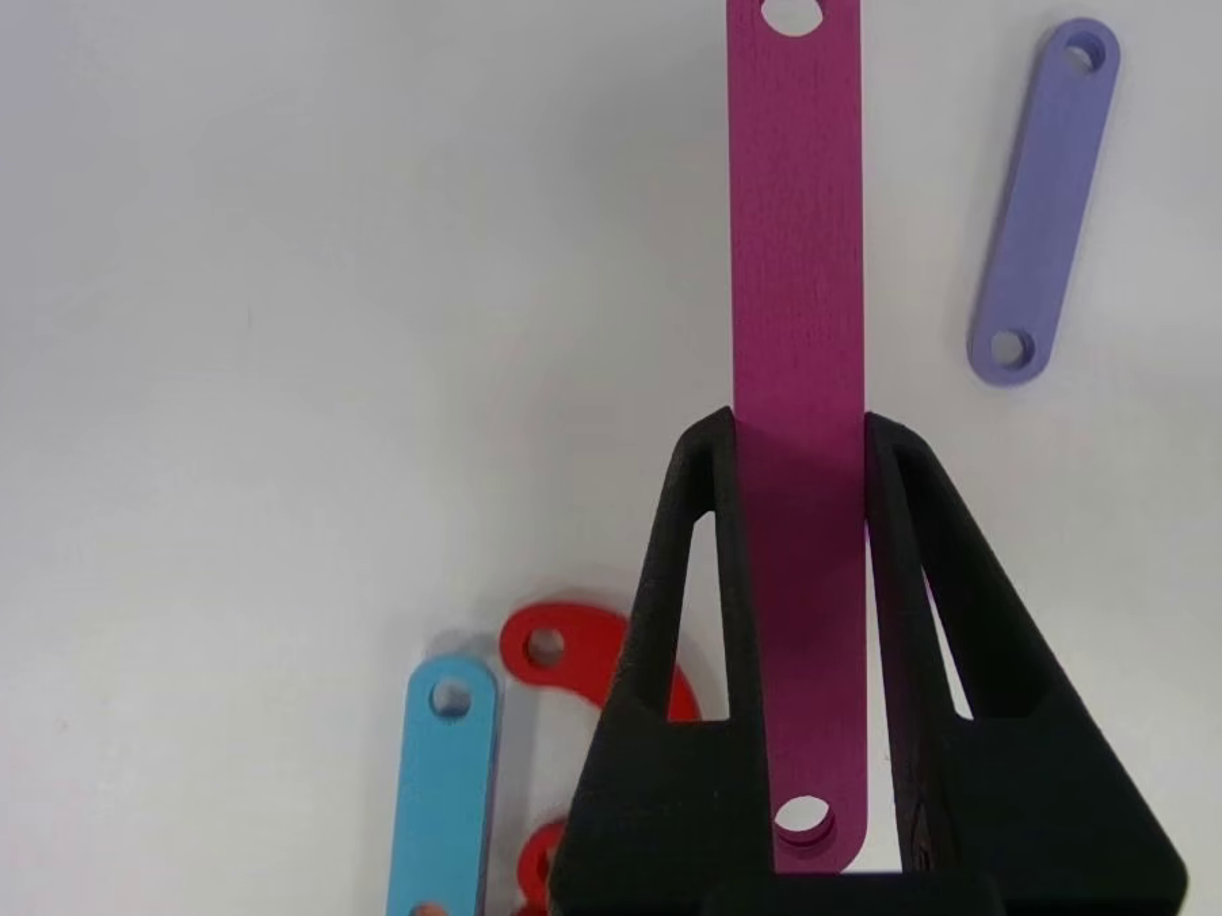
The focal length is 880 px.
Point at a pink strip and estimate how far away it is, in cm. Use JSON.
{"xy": [791, 72], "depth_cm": 11.6}
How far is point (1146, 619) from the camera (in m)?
0.210
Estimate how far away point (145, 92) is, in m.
0.209
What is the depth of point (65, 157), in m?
0.209
